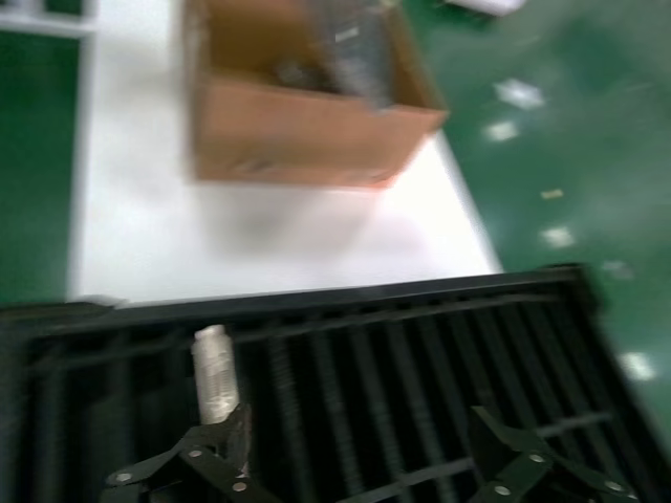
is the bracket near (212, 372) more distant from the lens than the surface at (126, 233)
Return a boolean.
False
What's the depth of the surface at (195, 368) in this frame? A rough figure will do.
321 mm
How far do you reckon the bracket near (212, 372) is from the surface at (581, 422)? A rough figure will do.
374 mm
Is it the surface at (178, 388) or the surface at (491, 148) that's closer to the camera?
The surface at (178, 388)
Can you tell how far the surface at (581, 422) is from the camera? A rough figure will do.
422 mm
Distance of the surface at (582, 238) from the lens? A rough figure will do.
2092 mm
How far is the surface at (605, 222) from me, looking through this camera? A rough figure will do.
2252 mm
